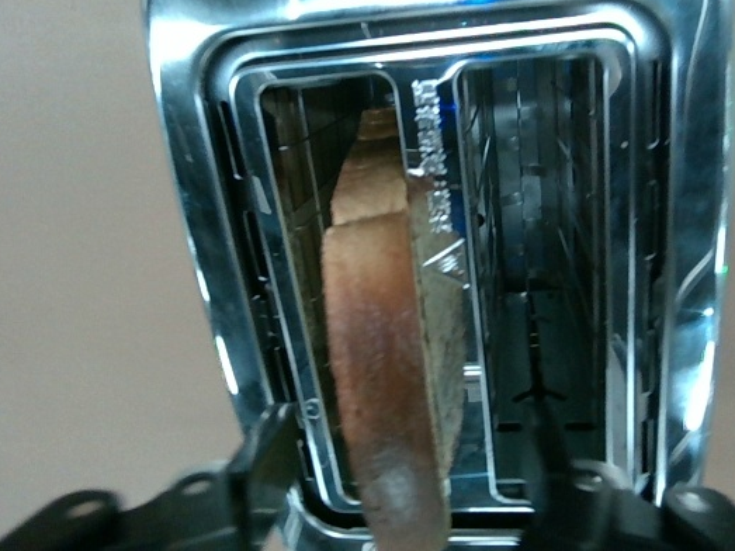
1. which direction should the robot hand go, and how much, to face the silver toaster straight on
34 mm right, then 114 mm up
